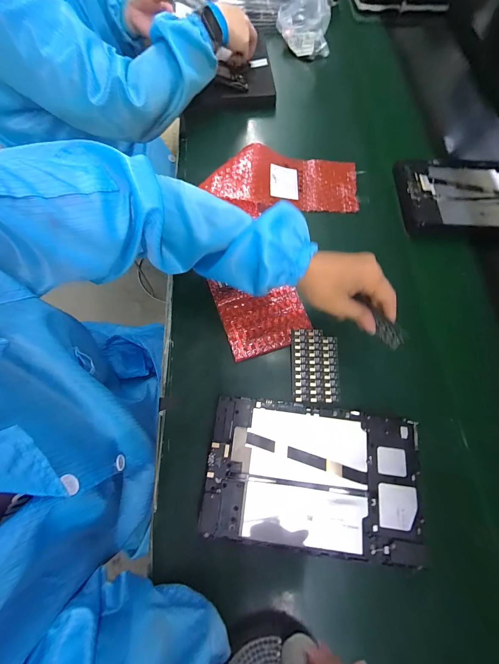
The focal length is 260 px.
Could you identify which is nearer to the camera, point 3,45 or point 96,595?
point 96,595

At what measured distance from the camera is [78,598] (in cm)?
26.3

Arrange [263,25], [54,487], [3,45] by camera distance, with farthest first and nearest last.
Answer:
[263,25], [3,45], [54,487]

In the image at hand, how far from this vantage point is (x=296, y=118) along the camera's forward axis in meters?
0.69

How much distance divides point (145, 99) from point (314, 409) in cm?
55.6

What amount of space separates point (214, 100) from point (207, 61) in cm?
7.3

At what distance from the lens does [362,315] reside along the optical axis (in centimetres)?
29.4

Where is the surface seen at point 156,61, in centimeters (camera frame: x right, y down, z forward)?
(-15.2, -44.0, 42.2)

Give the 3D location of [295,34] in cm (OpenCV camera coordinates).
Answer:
(10.1, -64.7, 56.7)

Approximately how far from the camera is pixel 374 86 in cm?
62.2

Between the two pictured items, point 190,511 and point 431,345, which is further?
point 431,345

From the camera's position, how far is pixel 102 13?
0.54 m

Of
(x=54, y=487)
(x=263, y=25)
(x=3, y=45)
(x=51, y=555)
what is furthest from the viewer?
(x=263, y=25)

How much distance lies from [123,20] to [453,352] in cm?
89.1

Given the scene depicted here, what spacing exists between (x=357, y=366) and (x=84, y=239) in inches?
16.56

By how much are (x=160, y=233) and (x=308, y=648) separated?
1.264ft

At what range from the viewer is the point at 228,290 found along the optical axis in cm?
39.6

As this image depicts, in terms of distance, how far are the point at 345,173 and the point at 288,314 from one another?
0.30m

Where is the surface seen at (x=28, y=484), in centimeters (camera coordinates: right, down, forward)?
(-16.1, 11.1, 18.9)

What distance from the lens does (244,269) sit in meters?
0.29

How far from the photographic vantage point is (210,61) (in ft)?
1.45

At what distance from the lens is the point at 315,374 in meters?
0.36

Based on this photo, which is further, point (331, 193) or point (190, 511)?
point (331, 193)
